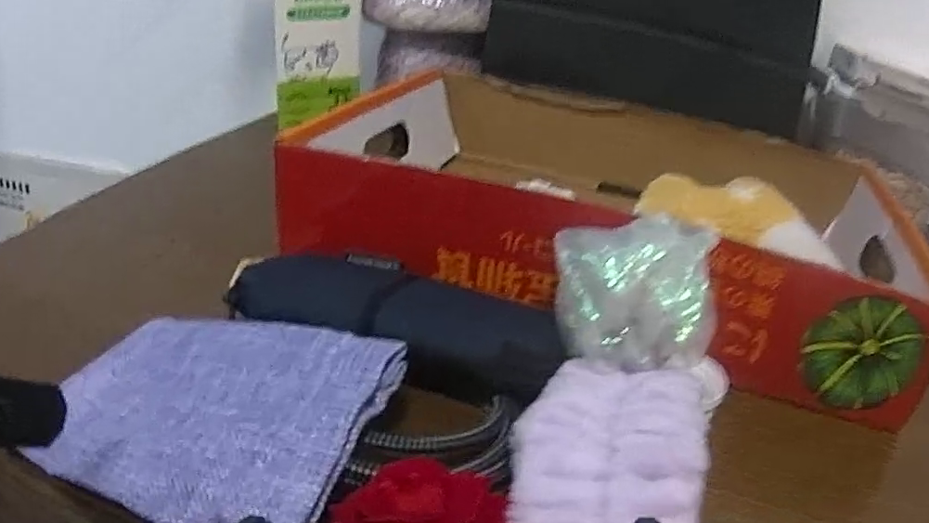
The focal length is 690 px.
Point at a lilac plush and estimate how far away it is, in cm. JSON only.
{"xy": [609, 448], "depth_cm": 20.1}
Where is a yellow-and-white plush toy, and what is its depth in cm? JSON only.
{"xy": [748, 208], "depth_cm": 35.0}
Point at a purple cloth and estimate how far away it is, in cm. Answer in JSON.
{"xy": [201, 426], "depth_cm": 22.2}
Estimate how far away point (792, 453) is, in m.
0.264
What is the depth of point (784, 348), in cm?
27.7
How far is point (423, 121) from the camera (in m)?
0.460
